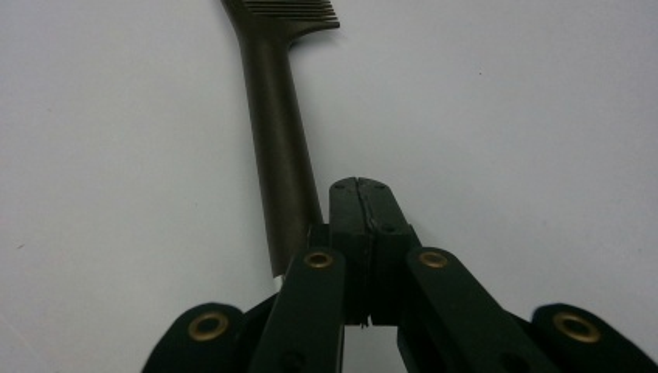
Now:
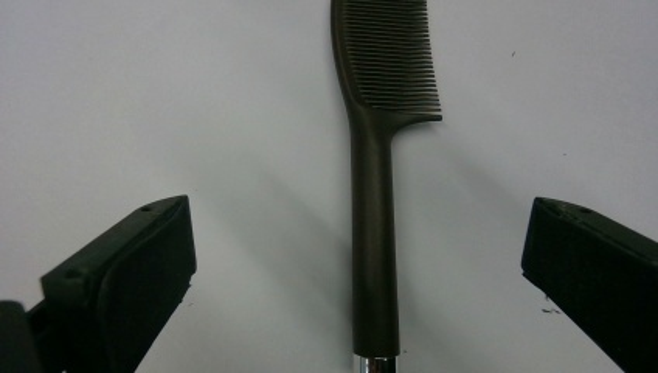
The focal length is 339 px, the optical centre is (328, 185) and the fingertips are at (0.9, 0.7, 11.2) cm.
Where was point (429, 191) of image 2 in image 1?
[333, 104]
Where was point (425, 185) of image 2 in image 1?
[329, 98]
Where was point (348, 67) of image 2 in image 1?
out of view
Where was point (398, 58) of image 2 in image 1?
out of view
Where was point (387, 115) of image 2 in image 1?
[277, 23]
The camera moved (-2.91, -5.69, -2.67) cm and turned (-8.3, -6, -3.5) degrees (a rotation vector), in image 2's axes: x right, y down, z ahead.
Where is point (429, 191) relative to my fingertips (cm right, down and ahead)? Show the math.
Match in image 1: (333, 104)
Lens distortion: small
With the camera's turn undone = (333, 104) rotated by (8.3, 6, 3.5) degrees = (377, 51)
Shift in y = 51 − 191 = -140 px
Pixels from centre = 51 − 185 = -134 px
Depth = (focal length × move down − pixels from centre × move ahead) ÷ shift = (339 × (-5.69) − (-134) × (-2.67)) ÷ (-140) = (-1928.91 − 357.78) ÷ (-140) = -2286.69 ÷ (-140) = 16.3 cm
Right of the camera = (x − centre x) × depth ÷ focal length = (429 − 328) × 16.3 ÷ 339 = 4.9 cm
Down from the camera = (y − centre y) × depth ÷ focal length = (191 − 185) × 16.3 ÷ 339 = 0.3 cm
Offset = (right, down, depth) − fingertips = (4.9, 0.3, 16.3) − (0.9, 0.7, 11.2) = (4.0, -0.4, 5.1) cm
Between the fingers? no
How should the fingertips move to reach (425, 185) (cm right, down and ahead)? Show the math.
Match in image 1: (329, 98)
Lens distortion: small
With the camera's turn undone = (329, 98) rotated by (8.3, 6, 3.5) degrees = (373, 44)
Shift in y = 44 − 185 = -141 px
Pixels from centre = 44 − 185 = -141 px
Depth = (focal length × move down − pixels from centre × move ahead) ÷ shift = (339 × (-5.69) − (-141) × (-2.67)) ÷ (-141) = (-1928.91 − 376.47) ÷ (-141) = -2305.38 ÷ (-141) = 16.4 cm
Right of the camera = (x − centre x) × depth ÷ focal length = (425 − 328) × 16.4 ÷ 339 = 4.7 cm
Down from the camera = (y − centre y) × depth ÷ focal length = (185 − 185) × 16.4 ÷ 339 = 0.0 cm
Offset = (right, down, depth) − fingertips = (4.7, 0.0, 16.4) − (0.9, 0.7, 11.2) = (3.8, -0.7, 5.2) cm
Between the fingers? no
